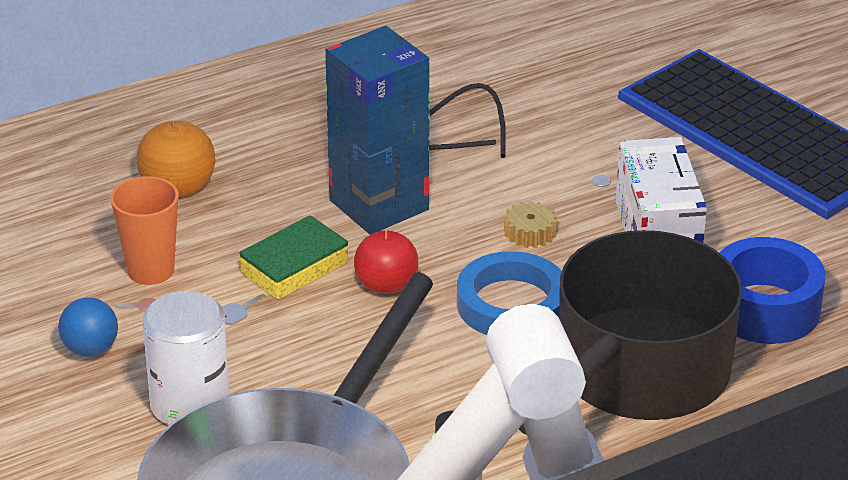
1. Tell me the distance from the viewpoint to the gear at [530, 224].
It's 7.9 ft away.
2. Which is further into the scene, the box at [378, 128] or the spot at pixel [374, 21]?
I'd go with the spot at pixel [374, 21].
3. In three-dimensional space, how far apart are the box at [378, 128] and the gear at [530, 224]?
Roughly 0.6 ft in a straight line.
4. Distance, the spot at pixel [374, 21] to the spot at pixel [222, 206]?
It's about 1.3 ft.
